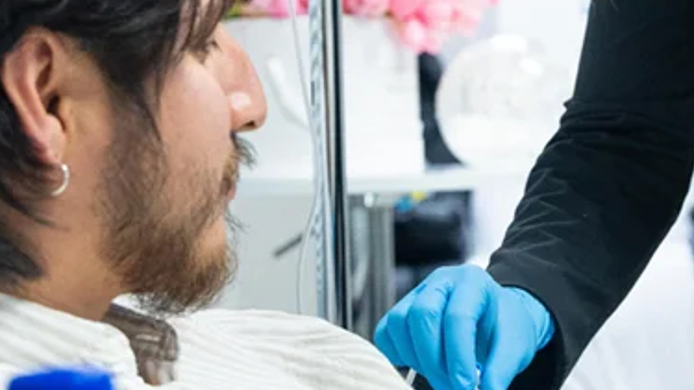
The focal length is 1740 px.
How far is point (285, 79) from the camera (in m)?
2.301
